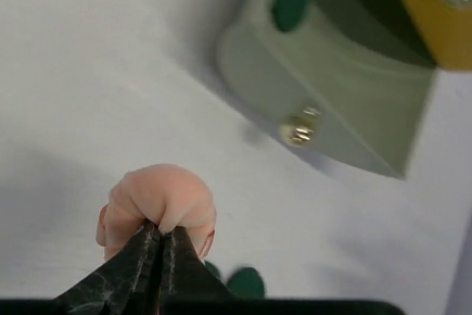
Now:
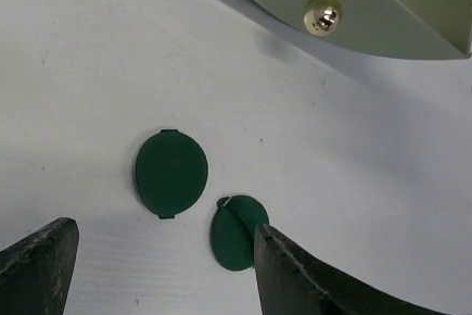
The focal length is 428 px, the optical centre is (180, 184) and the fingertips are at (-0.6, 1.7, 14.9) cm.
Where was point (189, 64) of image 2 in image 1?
[180, 145]
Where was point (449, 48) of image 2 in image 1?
[390, 173]
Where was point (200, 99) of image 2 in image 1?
[185, 175]
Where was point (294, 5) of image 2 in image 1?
[275, 117]
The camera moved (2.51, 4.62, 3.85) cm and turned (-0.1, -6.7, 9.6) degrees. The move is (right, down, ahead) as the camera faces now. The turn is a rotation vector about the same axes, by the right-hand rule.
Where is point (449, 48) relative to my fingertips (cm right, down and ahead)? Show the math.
Match in image 1: (390, 173)
Lens distortion: small
Without the rotation = (390, 173) rotated by (0.1, 6.7, -9.6) degrees = (451, 130)
Parallax in y = 130 - 48 = 82 px
Pixels from centre = 130 - 184 = -54 px
Depth = (focal length × move down - pixels from centre × move ahead) / parallax = (428 × 4.62 - (-54) × 3.85) / 82 = (1977.36 - (-207.9)) / 82 = 2185.26 / 82 = 26.6 cm
Right of the camera ≈ 17.0 cm
Down from the camera ≈ -8.6 cm
Offset = (right, down, depth) - fingertips = (17.0, -8.6, 26.6) - (-0.6, 1.7, 14.9) = (17.6, -10.3, 11.7) cm
Between the fingers? no
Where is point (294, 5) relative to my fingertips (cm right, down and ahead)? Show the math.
Match in image 1: (275, 117)
Lens distortion: small
Without the rotation = (275, 117) rotated by (0.1, 6.7, -9.6) degrees = (316, 94)
Parallax in y = 94 - 5 = 89 px
Pixels from centre = 94 - 184 = -90 px
Depth = (focal length × move down - pixels from centre × move ahead) / parallax = (428 × 4.62 - (-90) × 3.85) / 89 = (1977.36 - (-346.5)) / 89 = 2323.86 / 89 = 26.1 cm
Right of the camera = (x - centre x) × depth / focal length = (294 - 180) × 26.1 / 428 = 7.0 cm
Down from the camera = (y - centre y) × depth / focal length = (5 - 184) × 26.1 / 428 = -10.9 cm
Offset = (right, down, depth) - fingertips = (7.0, -10.9, 26.1) - (-0.6, 1.7, 14.9) = (7.6, -12.6, 11.2) cm
Between the fingers? no
